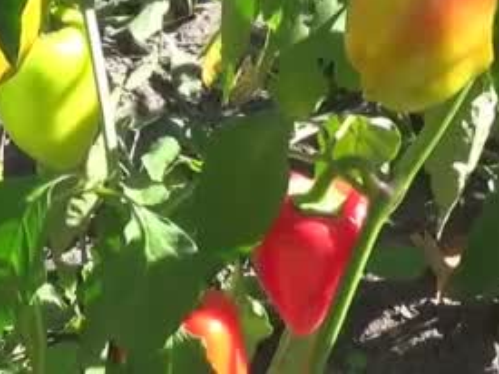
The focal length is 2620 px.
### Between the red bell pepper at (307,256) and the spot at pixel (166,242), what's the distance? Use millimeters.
Somewhere around 112 mm.

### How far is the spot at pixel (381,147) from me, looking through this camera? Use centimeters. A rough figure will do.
Its depth is about 132 cm.

